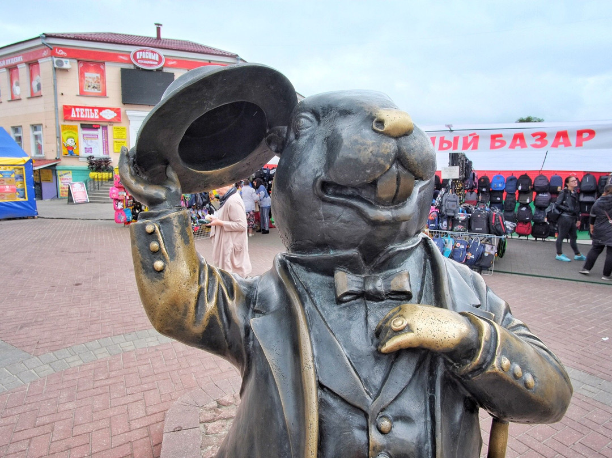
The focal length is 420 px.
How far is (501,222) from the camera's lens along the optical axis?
28.1ft

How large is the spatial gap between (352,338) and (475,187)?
10073 millimetres

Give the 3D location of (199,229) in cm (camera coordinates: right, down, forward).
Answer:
(-293, 1, 1139)

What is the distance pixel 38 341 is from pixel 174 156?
4.69 meters

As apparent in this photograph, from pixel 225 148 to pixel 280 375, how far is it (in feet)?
2.67

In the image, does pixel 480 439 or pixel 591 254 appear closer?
pixel 480 439

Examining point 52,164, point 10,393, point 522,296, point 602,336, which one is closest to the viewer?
point 10,393

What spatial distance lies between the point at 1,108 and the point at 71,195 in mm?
9990

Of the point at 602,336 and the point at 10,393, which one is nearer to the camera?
the point at 10,393

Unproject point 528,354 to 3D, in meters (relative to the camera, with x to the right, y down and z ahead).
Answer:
(0.64, 0.36, 1.20)

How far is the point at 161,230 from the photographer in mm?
1253

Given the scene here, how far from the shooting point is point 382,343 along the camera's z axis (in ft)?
3.66

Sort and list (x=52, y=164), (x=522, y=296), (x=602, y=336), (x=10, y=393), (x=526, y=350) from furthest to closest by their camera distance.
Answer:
(x=52, y=164) → (x=522, y=296) → (x=602, y=336) → (x=10, y=393) → (x=526, y=350)

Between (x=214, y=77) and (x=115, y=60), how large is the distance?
2557 centimetres

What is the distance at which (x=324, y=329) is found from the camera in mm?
1241

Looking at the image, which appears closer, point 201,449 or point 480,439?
point 480,439

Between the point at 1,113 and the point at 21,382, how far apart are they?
89.4 feet

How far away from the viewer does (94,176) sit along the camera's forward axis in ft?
72.5

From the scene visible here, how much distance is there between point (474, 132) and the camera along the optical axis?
27.4 ft

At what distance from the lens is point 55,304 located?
20.0ft

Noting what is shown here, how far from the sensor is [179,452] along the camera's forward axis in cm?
295

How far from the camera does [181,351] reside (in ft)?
15.4

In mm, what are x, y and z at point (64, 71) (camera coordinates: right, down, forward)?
(-12965, -8436, 22281)
